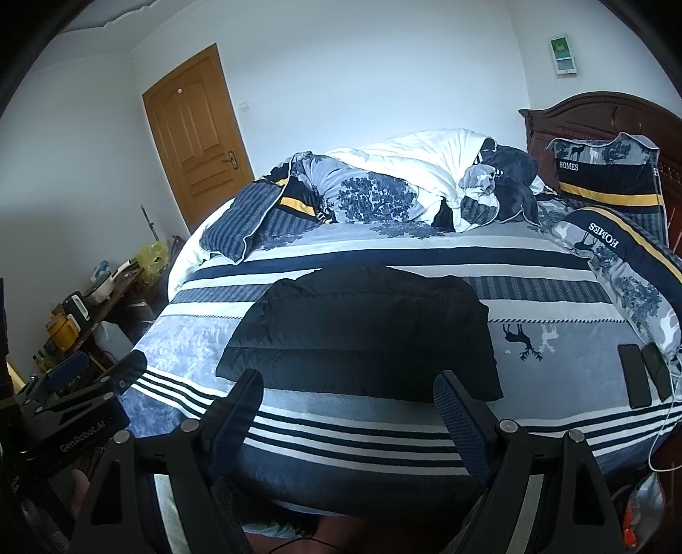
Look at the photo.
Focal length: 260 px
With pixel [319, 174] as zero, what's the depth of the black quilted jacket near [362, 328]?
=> -0.605 m
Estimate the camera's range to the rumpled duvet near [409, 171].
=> 0.885 m
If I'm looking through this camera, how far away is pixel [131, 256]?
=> 1.650 m
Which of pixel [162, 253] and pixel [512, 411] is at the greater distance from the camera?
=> pixel [162, 253]
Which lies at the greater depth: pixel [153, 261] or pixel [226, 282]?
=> pixel [153, 261]
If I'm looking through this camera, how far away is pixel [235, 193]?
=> 2.131 m
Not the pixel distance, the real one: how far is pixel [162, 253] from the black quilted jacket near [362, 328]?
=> 1.763 m
